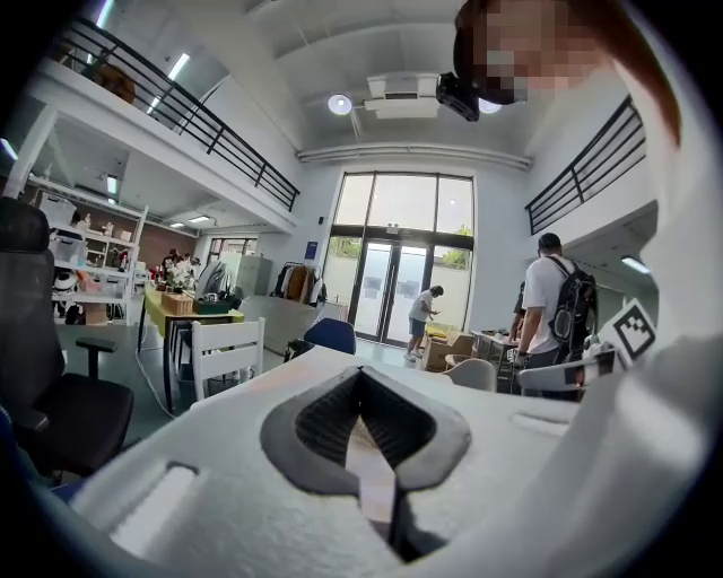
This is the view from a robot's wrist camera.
The actual distance between the surface at (x=435, y=361) and the surface at (x=286, y=201) is close to 5.10 meters.
The surface at (x=490, y=272) appears at a camera distance of 3.10 meters.
The real-world distance between the surface at (x=442, y=200) and the surface at (x=490, y=272) is approximately 2.09 meters.
